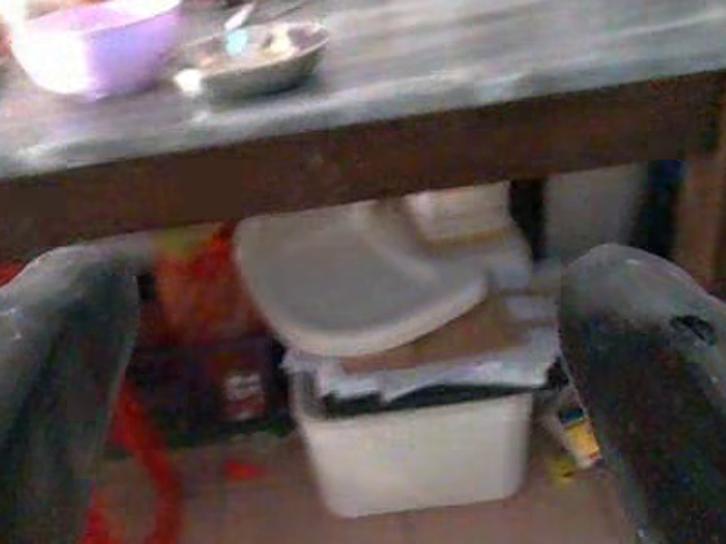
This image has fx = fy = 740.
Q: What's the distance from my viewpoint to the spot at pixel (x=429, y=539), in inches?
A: In camera coordinates, the spot at pixel (x=429, y=539) has a depth of 42.0 in.
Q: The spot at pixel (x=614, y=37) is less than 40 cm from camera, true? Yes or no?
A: No
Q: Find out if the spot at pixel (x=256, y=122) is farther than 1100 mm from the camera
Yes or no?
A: No
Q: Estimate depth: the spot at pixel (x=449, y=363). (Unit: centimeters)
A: Measured from the camera, the spot at pixel (x=449, y=363) is 97.2 cm away.
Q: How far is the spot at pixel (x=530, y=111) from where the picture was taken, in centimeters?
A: The spot at pixel (x=530, y=111) lies at roughly 55.9 cm from the camera.
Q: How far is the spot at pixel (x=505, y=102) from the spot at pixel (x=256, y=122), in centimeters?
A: The real-world distance between the spot at pixel (x=505, y=102) and the spot at pixel (x=256, y=122) is approximately 18.2 cm.
